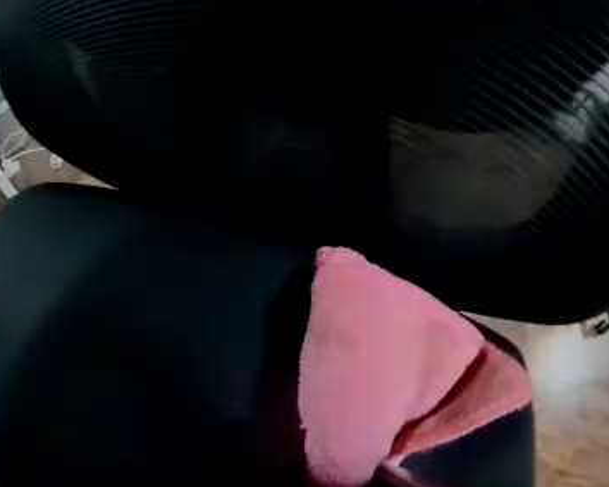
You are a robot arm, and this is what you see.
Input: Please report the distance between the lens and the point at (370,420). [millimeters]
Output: Close to 77 mm.
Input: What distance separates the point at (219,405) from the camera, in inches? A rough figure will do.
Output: Around 4 in.
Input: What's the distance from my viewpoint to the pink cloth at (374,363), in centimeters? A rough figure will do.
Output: I'd estimate 9 cm.
